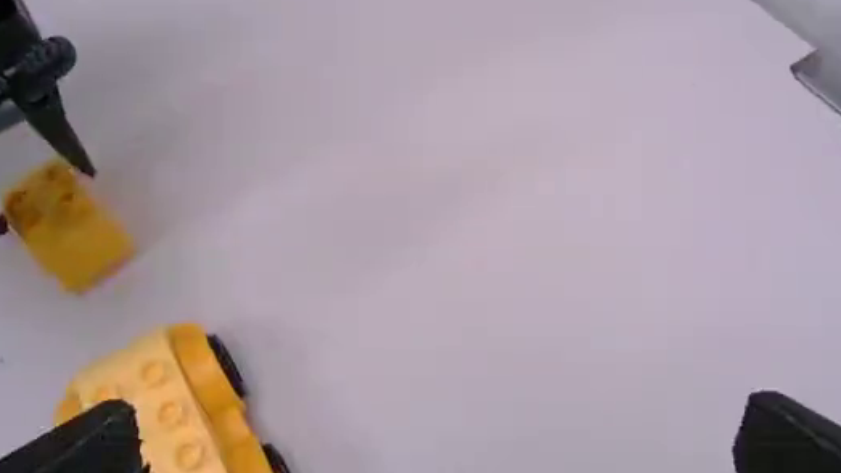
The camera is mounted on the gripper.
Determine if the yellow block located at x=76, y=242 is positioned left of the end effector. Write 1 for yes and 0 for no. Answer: 1
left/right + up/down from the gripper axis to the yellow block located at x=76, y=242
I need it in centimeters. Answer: Left by 15.2cm, down by 5.6cm.
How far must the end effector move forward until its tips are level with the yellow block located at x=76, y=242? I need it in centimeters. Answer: 15.6cm.
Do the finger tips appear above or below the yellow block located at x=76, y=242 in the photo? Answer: Below.
